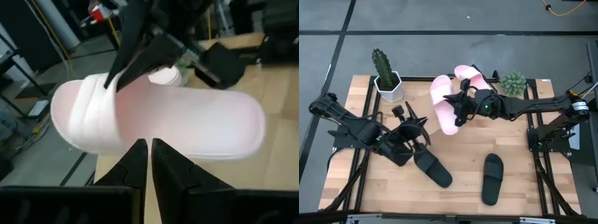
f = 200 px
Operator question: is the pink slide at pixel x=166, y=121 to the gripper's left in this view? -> No
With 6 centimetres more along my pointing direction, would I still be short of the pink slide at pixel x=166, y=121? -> Yes
